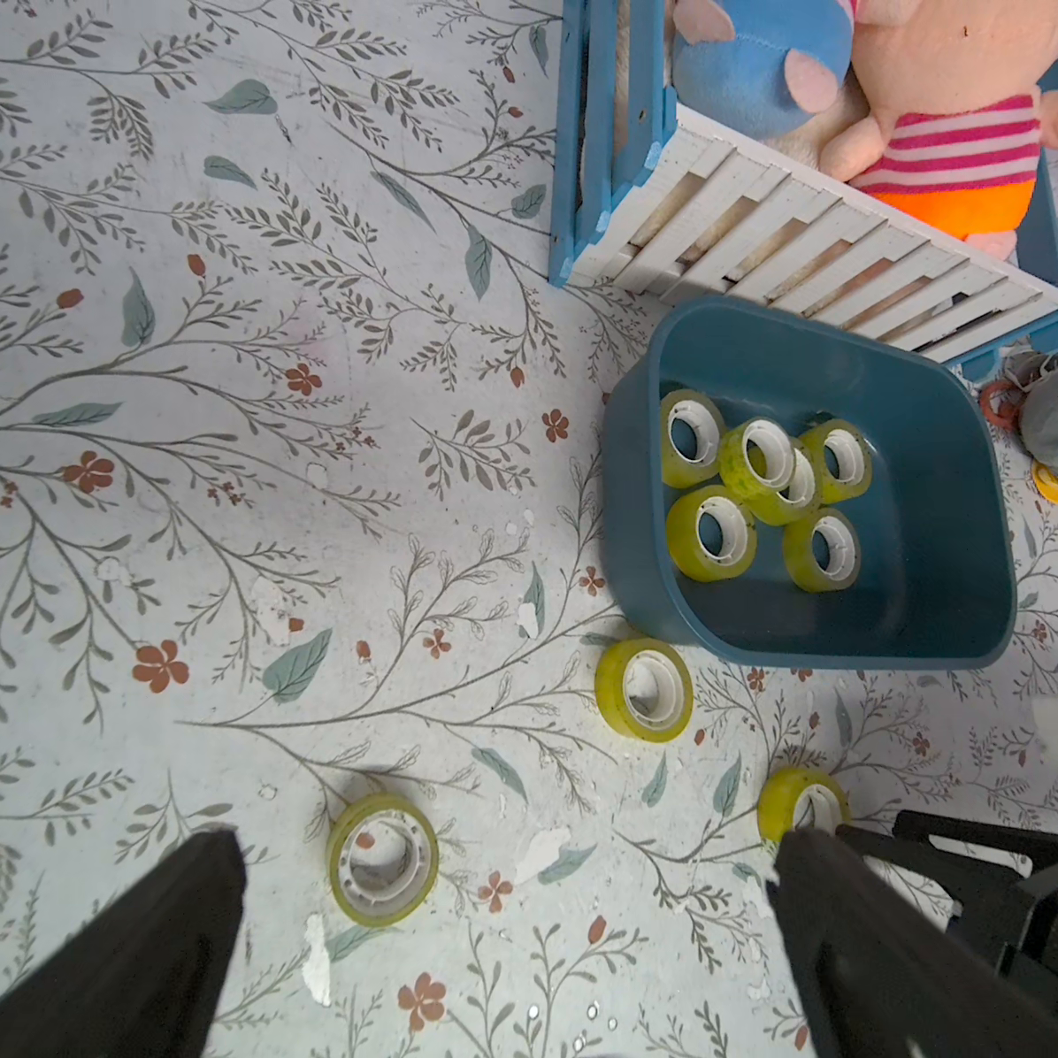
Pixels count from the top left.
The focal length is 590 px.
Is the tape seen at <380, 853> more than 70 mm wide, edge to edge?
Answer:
no
